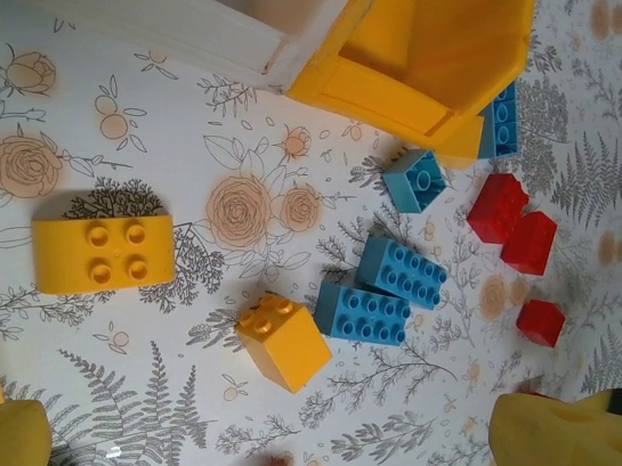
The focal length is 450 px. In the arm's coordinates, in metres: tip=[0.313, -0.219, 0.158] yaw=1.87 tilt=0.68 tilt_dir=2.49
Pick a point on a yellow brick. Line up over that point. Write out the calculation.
Yellow brick: at (283, 340)
Going straight down, the gripper lands at: (105, 309)
Gap right in the picture ≈ 0.081 m
Gap up in the picture ≈ -0.021 m
Picture right, in the arm's axes = (cos(yaw), sin(yaw)) = (cos(1.87), sin(1.87)) = (-0.295, 0.956)
Picture up, in the arm's axes = (-sin(yaw), cos(yaw)) = (-0.956, -0.295)
Move = gap right × picture right + gap up × picture up = 0.081 × (-0.295, 0.956) + (-0.021) × (-0.956, -0.295) = (-0.004, 0.084) m
New position = tip + move = (0.313, -0.219) + (-0.004, 0.084) = (0.309, -0.135) m
Distance to move = √((-0.004)² + 0.084²) = 0.084 m
Lined up already (within 0.02 m)? 0.084 ≥ 0.02, so no
